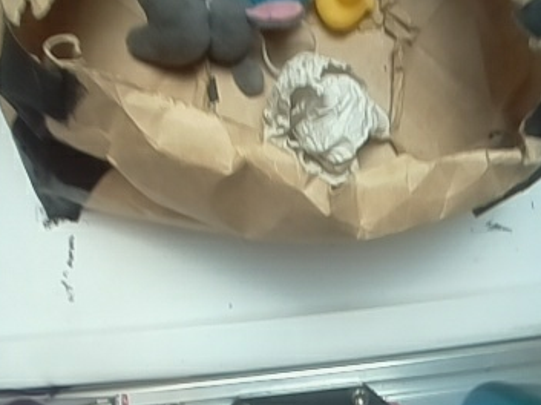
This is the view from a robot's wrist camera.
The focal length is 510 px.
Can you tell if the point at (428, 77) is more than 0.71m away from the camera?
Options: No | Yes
No
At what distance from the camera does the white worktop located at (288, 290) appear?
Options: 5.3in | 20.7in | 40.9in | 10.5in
10.5in
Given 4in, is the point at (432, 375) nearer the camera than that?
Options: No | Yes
No
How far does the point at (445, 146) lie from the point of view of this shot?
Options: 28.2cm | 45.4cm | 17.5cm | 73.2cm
28.2cm
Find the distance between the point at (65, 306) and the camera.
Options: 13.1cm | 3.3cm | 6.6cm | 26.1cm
26.1cm
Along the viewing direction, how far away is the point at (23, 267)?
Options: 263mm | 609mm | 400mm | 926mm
263mm
